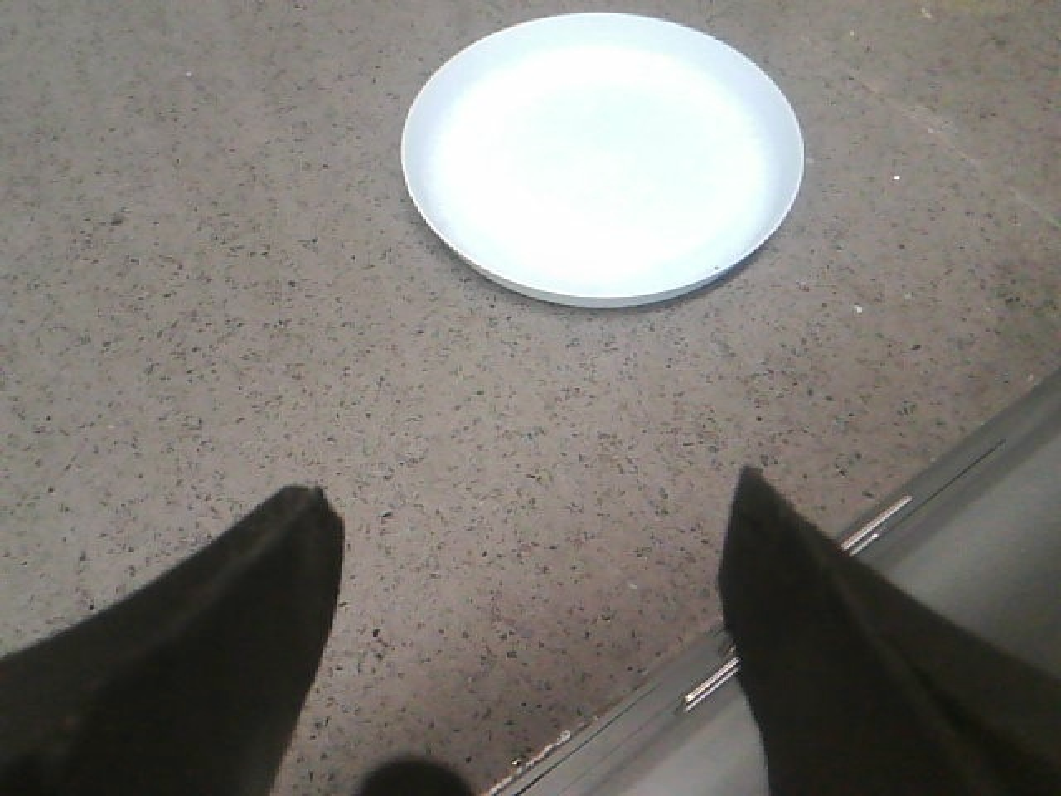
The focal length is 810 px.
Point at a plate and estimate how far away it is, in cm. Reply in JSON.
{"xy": [602, 158], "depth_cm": 38.8}
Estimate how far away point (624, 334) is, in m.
0.336
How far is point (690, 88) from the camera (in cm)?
40.9
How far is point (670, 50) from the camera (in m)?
0.416
